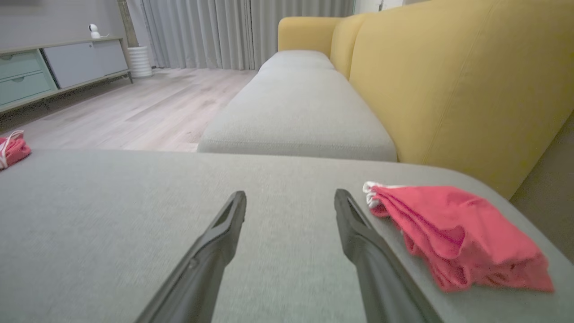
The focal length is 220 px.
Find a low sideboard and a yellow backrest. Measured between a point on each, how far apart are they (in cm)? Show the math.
Low sideboard: pixel (54, 67), depth ≈ 169.9 cm
Yellow backrest: pixel (448, 90), depth ≈ 46.3 cm
Gap in the image plane ≈ 236.9 cm
Depth gap = 169.9 − 46.3 = 123.6 cm
Straight-line distance = √(gap in the image plane² + depth gap²) = √(236.9² + 123.6²) = 267.2 cm
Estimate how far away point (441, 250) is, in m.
0.196
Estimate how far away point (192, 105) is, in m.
1.913
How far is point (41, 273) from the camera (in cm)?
21.1
